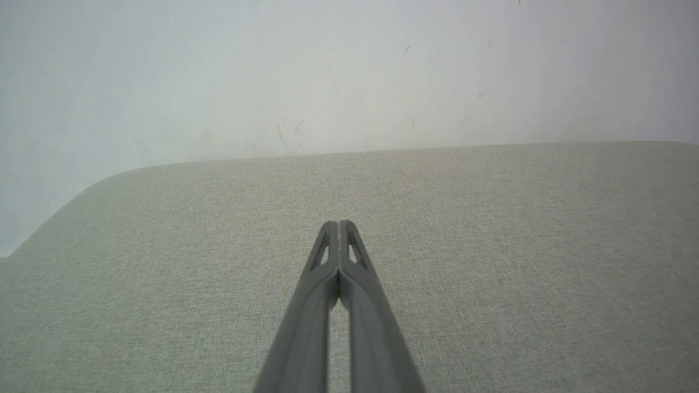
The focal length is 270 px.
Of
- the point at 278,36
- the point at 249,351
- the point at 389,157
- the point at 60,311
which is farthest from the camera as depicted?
the point at 278,36

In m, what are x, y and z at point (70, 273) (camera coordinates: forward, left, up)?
(0.227, 0.247, -0.074)

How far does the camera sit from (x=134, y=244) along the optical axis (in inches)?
9.92

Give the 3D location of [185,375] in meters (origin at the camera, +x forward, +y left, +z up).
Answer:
(0.156, 0.097, -0.111)

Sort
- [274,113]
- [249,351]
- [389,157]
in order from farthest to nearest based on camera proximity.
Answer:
[274,113] → [389,157] → [249,351]

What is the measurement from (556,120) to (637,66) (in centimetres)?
17.6

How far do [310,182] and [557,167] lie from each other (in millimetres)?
302

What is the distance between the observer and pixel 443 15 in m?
0.429

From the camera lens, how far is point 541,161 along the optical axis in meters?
0.335

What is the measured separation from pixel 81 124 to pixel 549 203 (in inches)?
29.74

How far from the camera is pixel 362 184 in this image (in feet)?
1.046

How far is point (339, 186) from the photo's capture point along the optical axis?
1.053 ft

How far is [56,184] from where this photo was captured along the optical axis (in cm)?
55.9

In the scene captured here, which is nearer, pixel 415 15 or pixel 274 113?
pixel 415 15

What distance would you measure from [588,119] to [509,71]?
0.245m

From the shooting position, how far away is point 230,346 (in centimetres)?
16.9

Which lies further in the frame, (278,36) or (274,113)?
(274,113)

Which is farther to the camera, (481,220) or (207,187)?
(207,187)

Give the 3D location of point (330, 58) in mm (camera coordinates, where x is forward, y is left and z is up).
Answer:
(460, 30, 228)

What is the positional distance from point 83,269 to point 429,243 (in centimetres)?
30.7

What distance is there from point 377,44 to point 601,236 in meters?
0.402

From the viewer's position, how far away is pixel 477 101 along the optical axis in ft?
1.718

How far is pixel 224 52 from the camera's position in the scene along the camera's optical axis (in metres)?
0.441
